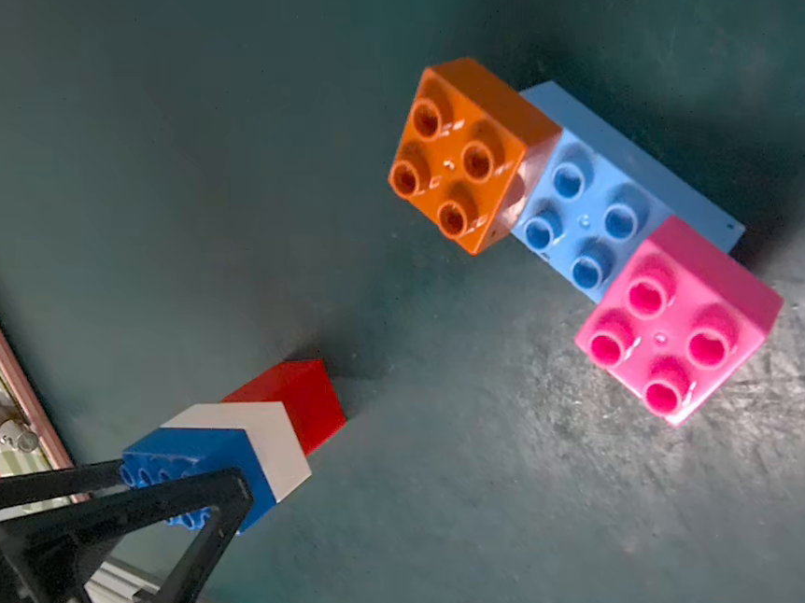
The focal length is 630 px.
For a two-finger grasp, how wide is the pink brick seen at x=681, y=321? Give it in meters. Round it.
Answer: 0.03m
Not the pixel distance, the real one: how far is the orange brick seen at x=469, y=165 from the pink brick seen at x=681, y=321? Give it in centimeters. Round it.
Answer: 6cm
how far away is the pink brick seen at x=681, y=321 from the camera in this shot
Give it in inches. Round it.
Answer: 6in
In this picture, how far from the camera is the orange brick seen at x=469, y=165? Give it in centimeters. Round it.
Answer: 15cm
